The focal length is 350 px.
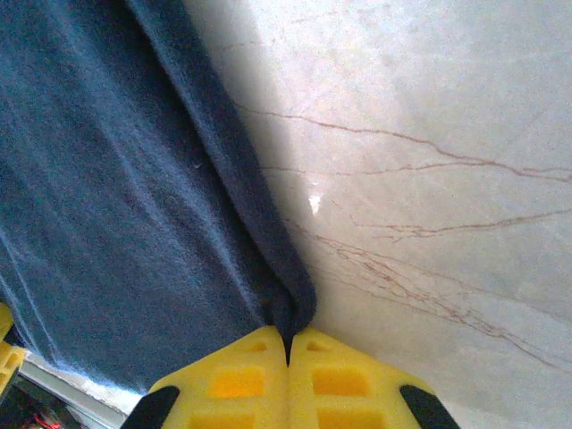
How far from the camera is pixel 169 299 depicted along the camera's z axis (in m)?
0.116

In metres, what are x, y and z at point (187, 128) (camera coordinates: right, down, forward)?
(-0.022, -0.020, 0.080)

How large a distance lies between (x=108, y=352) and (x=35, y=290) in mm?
50

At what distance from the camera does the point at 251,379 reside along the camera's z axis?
7.1 cm

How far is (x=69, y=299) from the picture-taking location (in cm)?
16.0

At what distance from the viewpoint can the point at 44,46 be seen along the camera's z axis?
0.300ft

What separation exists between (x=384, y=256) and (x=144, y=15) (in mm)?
68

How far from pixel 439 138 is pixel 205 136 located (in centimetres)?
4.7

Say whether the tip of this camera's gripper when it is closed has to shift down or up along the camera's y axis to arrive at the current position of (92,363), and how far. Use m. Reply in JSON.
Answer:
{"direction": "down", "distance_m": 0.040}

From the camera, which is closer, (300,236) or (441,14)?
(441,14)

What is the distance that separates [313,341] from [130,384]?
129 millimetres

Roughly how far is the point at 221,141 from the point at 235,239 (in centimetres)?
2.4

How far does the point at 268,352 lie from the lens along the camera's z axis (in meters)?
0.076

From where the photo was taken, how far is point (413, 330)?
77 mm

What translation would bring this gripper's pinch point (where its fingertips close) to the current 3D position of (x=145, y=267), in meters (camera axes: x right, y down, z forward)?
(-0.046, -0.018, 0.022)

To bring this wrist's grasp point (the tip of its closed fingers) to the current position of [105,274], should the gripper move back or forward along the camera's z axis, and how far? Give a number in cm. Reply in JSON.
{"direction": "forward", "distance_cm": 4.0}

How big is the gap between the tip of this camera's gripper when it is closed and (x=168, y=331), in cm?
5.4

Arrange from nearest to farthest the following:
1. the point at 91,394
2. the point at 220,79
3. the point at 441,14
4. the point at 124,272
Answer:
the point at 441,14 < the point at 220,79 < the point at 124,272 < the point at 91,394

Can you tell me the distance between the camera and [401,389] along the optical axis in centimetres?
6.1

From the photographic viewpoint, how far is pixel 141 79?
77mm

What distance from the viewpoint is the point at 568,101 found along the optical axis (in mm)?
45

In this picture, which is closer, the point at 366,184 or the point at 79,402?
the point at 366,184

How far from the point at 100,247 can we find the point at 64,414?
0.313 metres

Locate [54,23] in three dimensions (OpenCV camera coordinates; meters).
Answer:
(-0.055, -0.047, 0.085)

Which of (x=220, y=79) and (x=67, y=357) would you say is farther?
(x=67, y=357)

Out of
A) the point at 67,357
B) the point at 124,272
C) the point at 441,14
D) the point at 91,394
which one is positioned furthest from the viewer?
the point at 91,394

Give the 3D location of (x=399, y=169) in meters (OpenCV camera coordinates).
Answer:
(0.020, -0.008, 0.061)
